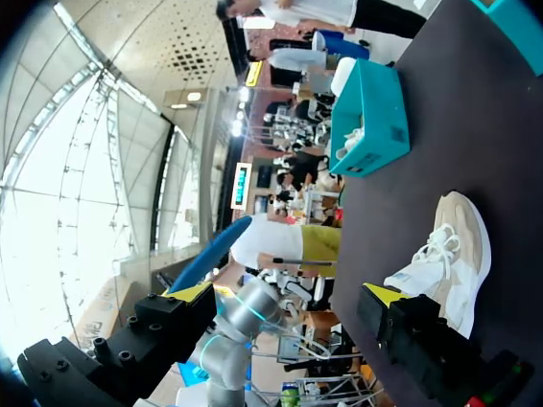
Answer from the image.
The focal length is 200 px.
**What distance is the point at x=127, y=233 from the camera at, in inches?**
Around 162.3 inches

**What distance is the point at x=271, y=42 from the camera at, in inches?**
Around 186.5 inches

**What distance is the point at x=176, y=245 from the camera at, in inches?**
Around 229.6 inches

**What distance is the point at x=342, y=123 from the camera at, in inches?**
Around 31.3 inches

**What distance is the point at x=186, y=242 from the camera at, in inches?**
Around 244.5 inches

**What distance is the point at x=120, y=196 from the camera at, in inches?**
Around 154.6 inches

